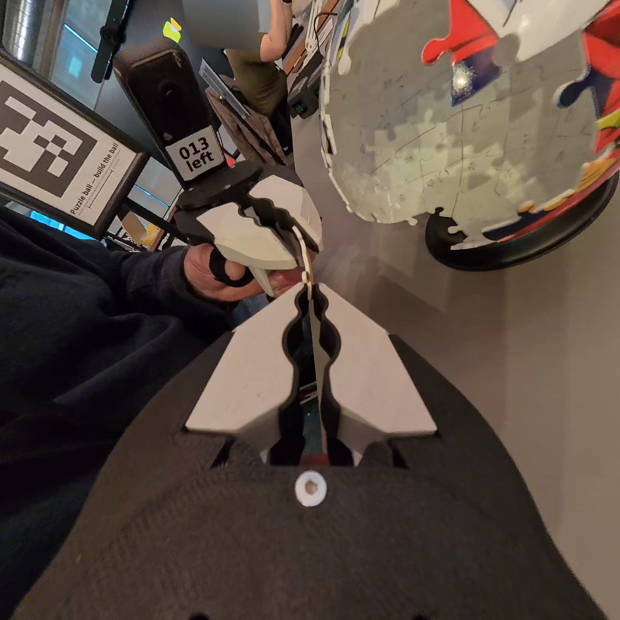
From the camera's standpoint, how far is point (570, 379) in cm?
10.5

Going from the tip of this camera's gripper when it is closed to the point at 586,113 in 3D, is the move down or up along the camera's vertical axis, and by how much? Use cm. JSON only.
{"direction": "up", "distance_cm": 3.8}

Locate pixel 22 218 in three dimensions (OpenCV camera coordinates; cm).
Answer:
(-28.6, -9.1, 25.8)

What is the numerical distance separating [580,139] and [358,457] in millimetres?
112

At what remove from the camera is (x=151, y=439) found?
61 millimetres

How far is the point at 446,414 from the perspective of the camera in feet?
0.222

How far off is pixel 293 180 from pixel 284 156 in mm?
2065

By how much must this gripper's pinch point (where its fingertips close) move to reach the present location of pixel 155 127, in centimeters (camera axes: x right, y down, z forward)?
(-10.6, -11.0, 2.6)

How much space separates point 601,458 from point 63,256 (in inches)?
16.30

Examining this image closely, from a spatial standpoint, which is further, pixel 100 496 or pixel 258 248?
pixel 258 248

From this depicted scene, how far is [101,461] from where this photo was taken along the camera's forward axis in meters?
0.182

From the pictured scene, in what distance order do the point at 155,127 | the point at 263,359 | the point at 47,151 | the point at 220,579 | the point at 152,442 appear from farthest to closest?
1. the point at 47,151
2. the point at 155,127
3. the point at 263,359
4. the point at 152,442
5. the point at 220,579

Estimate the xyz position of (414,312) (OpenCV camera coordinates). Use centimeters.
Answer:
(6.9, 0.1, 17.2)

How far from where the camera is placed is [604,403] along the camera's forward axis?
9.6 cm

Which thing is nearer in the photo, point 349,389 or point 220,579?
point 220,579

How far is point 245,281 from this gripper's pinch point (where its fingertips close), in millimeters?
65

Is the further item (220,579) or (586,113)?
(586,113)

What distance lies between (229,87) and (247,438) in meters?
2.094

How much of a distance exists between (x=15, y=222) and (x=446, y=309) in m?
0.388

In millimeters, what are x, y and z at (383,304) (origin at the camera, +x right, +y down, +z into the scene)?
(55, -4, 194)

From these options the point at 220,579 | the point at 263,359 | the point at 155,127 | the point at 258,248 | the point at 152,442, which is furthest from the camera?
the point at 155,127

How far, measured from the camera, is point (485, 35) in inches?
2.60

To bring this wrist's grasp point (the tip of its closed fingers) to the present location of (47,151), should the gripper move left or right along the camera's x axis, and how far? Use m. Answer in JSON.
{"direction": "left", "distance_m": 0.530}

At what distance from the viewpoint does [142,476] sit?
0.054 metres

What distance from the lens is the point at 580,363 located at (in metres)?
0.105

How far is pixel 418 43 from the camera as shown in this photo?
7.5 centimetres

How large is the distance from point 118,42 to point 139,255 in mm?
3909
